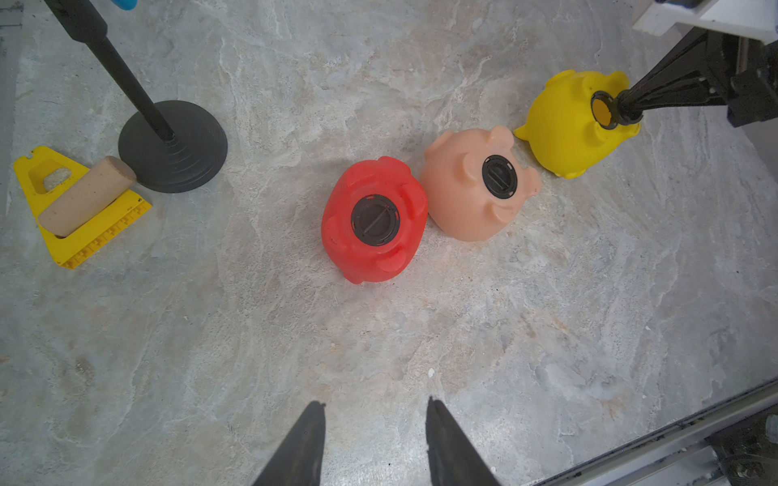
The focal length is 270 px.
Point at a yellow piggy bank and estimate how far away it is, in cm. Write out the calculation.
Pixel: (571, 140)
Opposite edges: (551, 78), (606, 155)
Size in the image = √((606 − 551)² + (155 − 78)²) = 95 px
True size ≈ 11.7 cm
Depth = focal length × true size ÷ size in the image = 270 × 11.7 ÷ 95 = 33.3 cm
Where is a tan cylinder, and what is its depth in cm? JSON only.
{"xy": [109, 179], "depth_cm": 26.4}
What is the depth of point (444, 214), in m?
0.296
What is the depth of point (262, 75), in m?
0.370
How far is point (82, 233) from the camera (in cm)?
27.2
